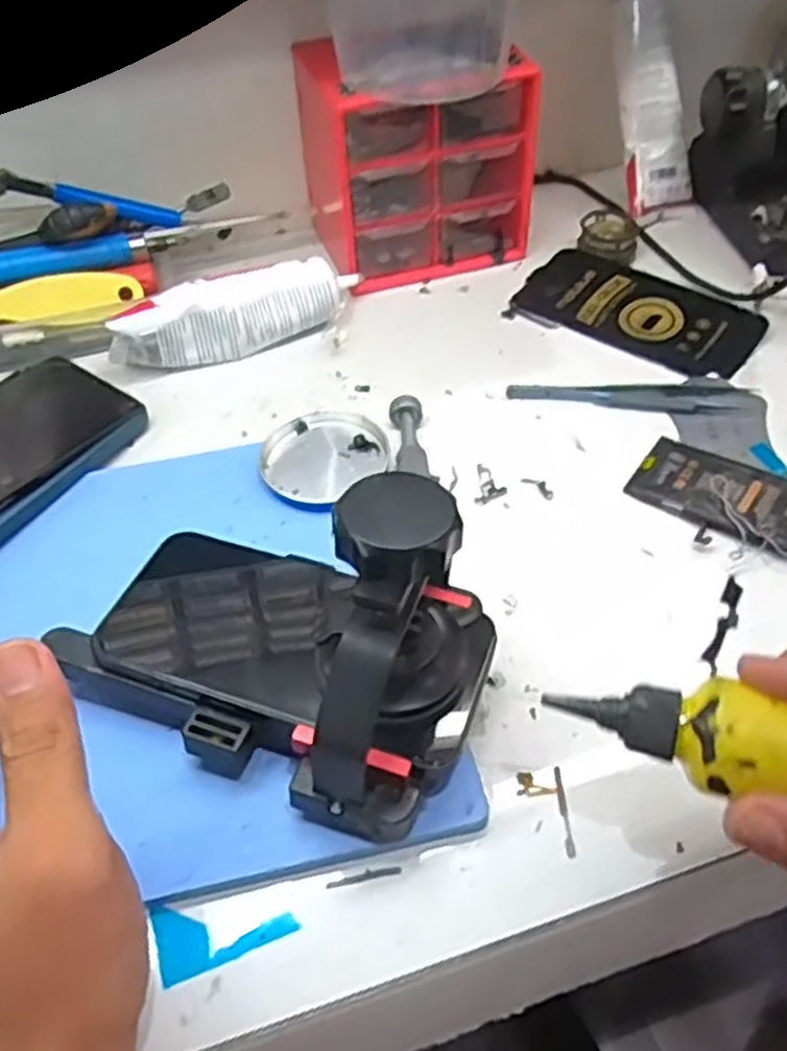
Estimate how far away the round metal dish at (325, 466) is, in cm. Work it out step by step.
Edge pixels: (259, 461), (392, 461)
Actual size ≈ 6.7 cm
Size in pixels = 392 − 259 = 133 px
Focal length ≈ 830 px
Depth = focal length × actual size ÷ size in pixels = 830 × 6.7 ÷ 133 = 41.8 cm
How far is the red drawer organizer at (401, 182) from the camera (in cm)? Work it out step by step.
Edge pixels: (330, 38), (332, 262)
Actual size ≈ 14.3 cm
Size in pixels = √((332 − 330)² + (262 − 38)²) = 224 px
Depth = focal length × actual size ÷ size in pixels = 830 × 14.3 ÷ 224 = 53.0 cm
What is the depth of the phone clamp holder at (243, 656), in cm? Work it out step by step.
Edge pixels: (43, 642), (495, 642)
Actual size ≈ 16.3 cm
Size in pixels = 495 − 43 = 452 px
Depth = focal length × actual size ÷ size in pixels = 830 × 16.3 ÷ 452 = 29.9 cm
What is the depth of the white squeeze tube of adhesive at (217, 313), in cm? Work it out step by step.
Edge pixels: (108, 329), (358, 278)
Actual size ≈ 15.0 cm
Size in pixels = √((358 − 108)² + (329 − 278)²) = 255 px
Depth = focal length × actual size ÷ size in pixels = 830 × 15.0 ÷ 255 = 48.8 cm
